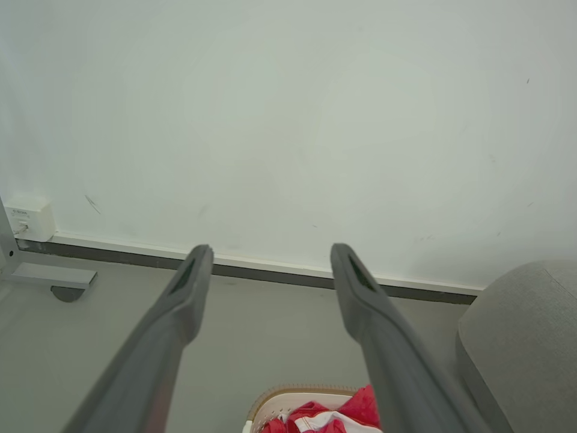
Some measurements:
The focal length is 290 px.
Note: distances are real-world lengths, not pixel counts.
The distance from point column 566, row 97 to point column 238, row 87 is 67.3 cm.
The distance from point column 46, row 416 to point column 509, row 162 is 105.2 cm.
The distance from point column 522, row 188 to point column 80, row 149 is 102.9 cm.
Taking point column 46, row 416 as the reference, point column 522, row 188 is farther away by 30.5 cm.
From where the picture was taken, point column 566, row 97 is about 62.7 cm away.
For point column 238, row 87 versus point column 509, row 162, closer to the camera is point column 238, row 87.
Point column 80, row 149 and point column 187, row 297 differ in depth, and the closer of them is point column 187, row 297.
